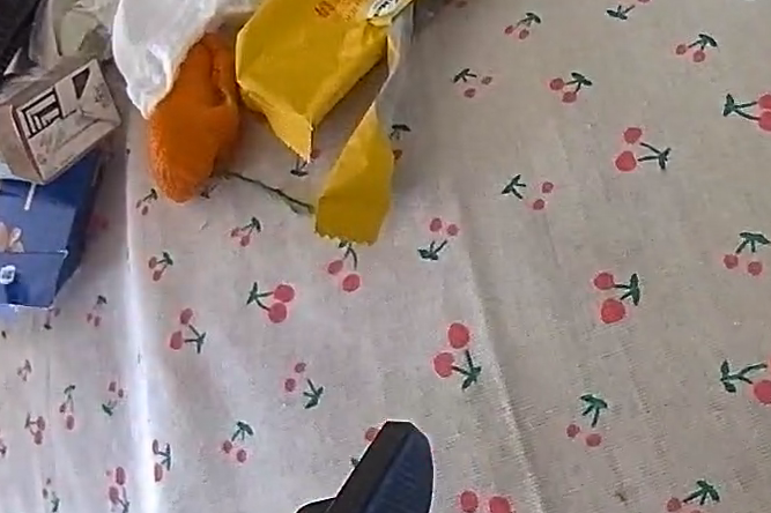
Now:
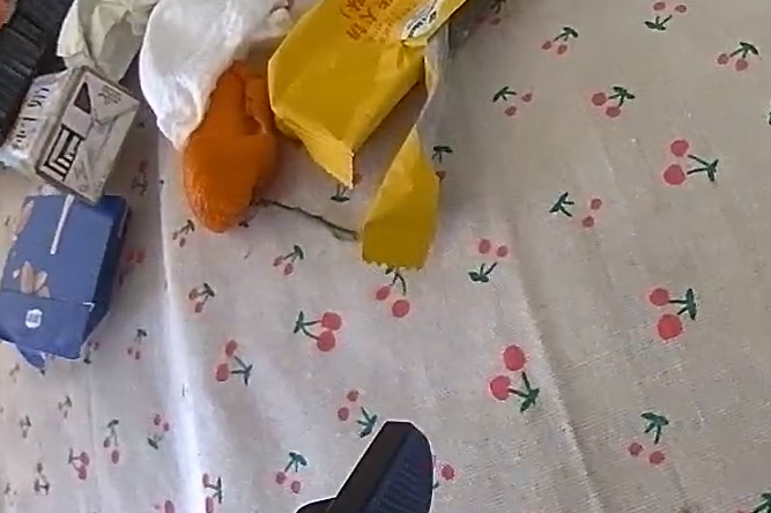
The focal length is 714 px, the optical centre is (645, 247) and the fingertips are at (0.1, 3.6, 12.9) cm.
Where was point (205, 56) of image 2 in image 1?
[177, 26]
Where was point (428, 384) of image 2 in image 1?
[374, 359]
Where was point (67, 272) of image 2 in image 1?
[41, 229]
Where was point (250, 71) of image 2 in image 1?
[219, 43]
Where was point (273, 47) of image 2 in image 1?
[243, 21]
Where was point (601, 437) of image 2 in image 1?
[540, 417]
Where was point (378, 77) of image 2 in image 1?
[342, 55]
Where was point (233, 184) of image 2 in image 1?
[196, 154]
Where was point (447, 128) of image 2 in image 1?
[406, 107]
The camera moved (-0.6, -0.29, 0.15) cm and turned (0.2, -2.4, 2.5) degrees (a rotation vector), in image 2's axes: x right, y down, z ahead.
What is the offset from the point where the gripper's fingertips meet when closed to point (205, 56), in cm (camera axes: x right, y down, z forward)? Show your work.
Same point in image 1: (177, 26)
Lens distortion: too large to triangulate
Estimated depth ≈ 21.5 cm
Right of the camera ≈ -15.9 cm
Down from the camera ≈ -6.9 cm
From the fingertips = (right, down, depth) - fingertips = (-15.9, -6.9, 21.5) - (0.1, 3.6, 12.9) = (-16.0, -10.5, 8.6) cm
Between the fingers? no
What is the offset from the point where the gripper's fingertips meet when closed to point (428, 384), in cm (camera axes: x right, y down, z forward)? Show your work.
Same point in image 1: (374, 359)
Lens distortion: too large to triangulate
Estimated depth ≈ 18.2 cm
Right of the camera ≈ -5.8 cm
Down from the camera ≈ 3.7 cm
From the fingertips = (right, down, depth) - fingertips = (-5.8, 3.7, 18.2) - (0.1, 3.6, 12.9) = (-5.9, 0.1, 5.3) cm
Between the fingers? no
